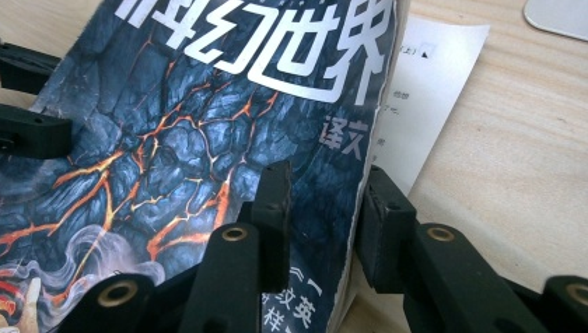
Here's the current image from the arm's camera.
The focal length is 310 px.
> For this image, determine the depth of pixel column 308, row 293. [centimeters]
9.7 centimeters
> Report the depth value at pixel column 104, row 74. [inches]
6.7 inches
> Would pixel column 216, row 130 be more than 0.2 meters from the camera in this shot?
no
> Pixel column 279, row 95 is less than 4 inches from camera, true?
no
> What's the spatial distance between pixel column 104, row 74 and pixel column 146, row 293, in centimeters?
15.9 centimeters
